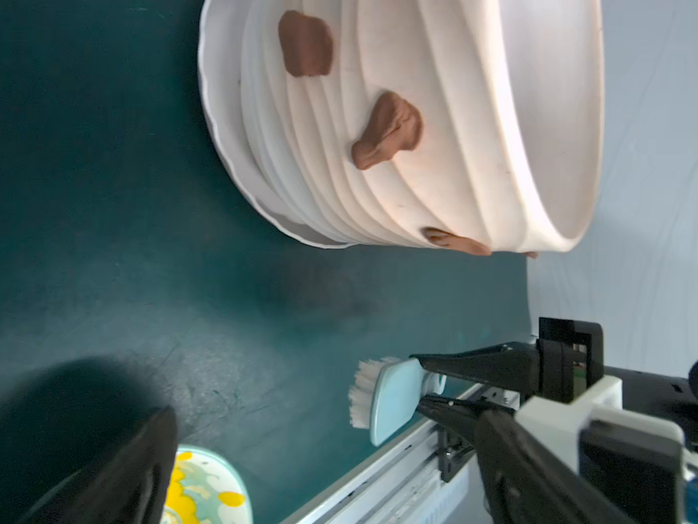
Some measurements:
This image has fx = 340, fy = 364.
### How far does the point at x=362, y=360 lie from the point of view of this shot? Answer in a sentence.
It's roughly 0.326 metres from the lens.

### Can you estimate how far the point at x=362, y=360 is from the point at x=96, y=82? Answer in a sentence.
My estimate is 0.277 metres.

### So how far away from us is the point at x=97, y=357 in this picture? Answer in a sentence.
I'd say 0.170 metres.

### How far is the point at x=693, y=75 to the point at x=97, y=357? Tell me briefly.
Approximately 0.841 metres.

